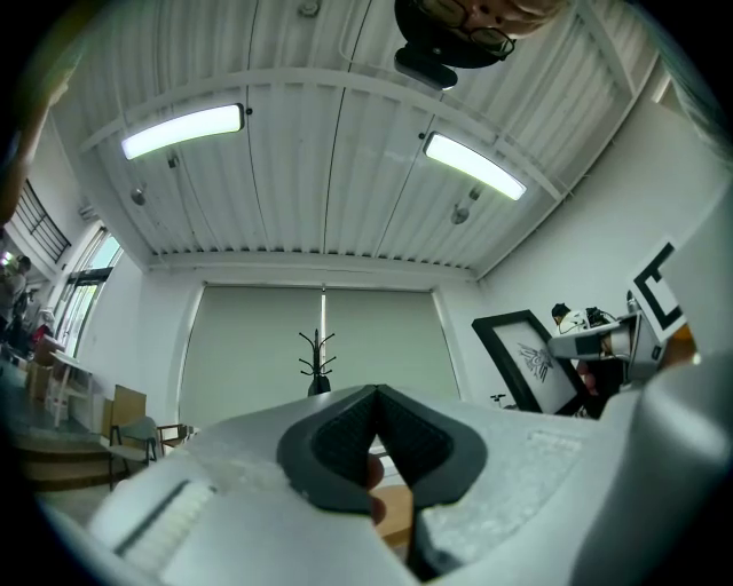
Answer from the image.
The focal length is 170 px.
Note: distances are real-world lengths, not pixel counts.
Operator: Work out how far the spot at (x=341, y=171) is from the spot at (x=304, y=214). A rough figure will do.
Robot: 25 inches
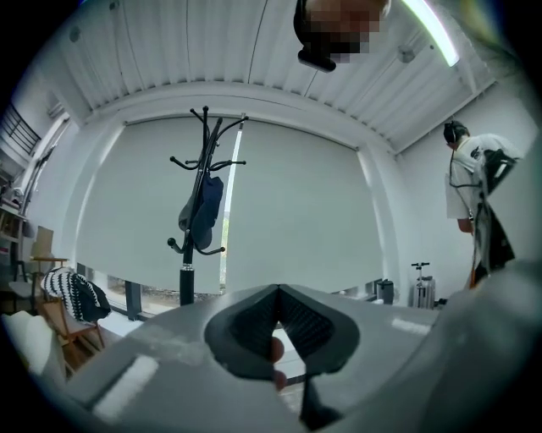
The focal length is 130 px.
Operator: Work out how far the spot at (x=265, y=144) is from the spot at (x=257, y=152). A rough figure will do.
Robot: 6 inches
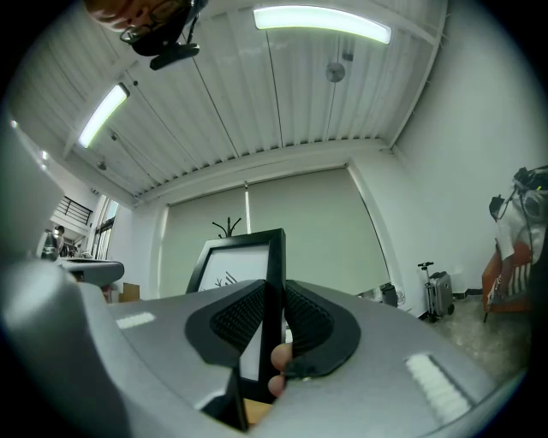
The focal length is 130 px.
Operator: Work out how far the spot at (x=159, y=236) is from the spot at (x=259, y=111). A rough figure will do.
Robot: 104 inches
